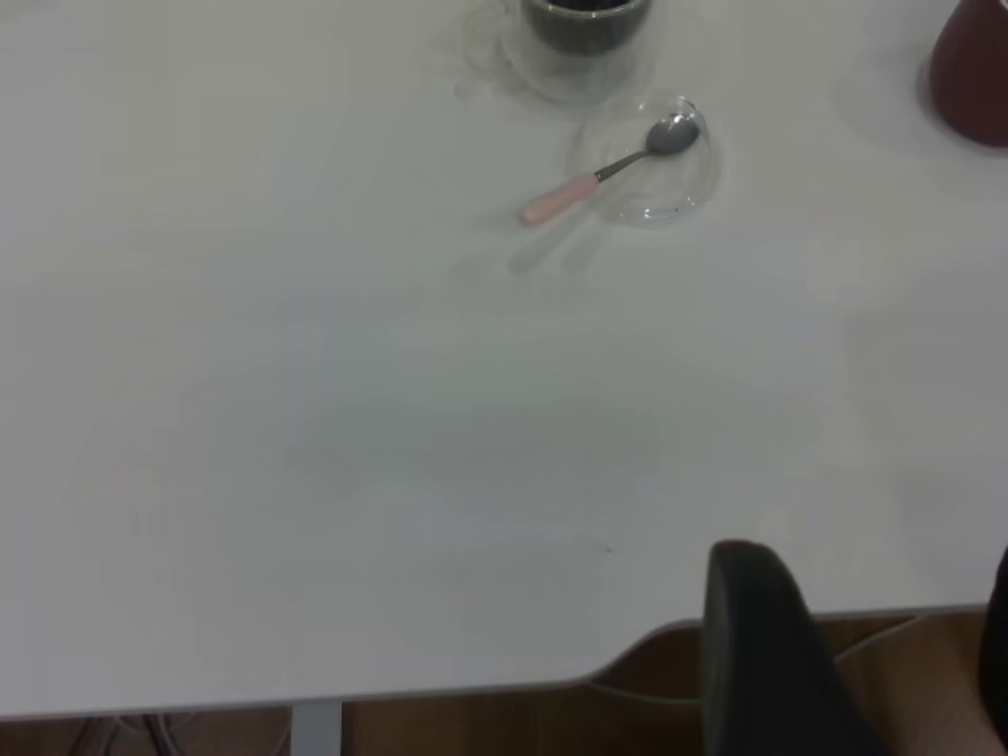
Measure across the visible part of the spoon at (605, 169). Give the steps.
True span ≈ 12.0 cm
Opposite edges: (520, 213), (696, 123)
Span in pixels = √((696 - 520)² + (213 - 123)²) = 198 px
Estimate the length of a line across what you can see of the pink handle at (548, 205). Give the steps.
True span ≈ 5.2 cm
Opposite edges: (522, 221), (595, 178)
Span in pixels = √((595 - 522)² + (221 - 178)²) = 85 px
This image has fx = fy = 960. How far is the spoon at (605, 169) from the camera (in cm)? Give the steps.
Distance = focal length × true span / span in pixels = 960 × 12.0 / 198 = 58.2 cm
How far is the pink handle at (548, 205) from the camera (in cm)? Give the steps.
Distance = focal length × true span / span in pixels = 960 × 5.2 / 85 = 58.7 cm
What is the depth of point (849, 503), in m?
0.483
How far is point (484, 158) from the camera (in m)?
0.573
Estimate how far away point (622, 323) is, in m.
0.526
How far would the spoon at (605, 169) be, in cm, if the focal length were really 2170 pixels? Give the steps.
Distance = focal length × true span / span in pixels = 2170 × 12.0 / 198 = 131.5 cm
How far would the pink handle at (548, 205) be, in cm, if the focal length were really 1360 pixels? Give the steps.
Distance = focal length × true span / span in pixels = 1360 × 5.2 / 85 = 83.2 cm
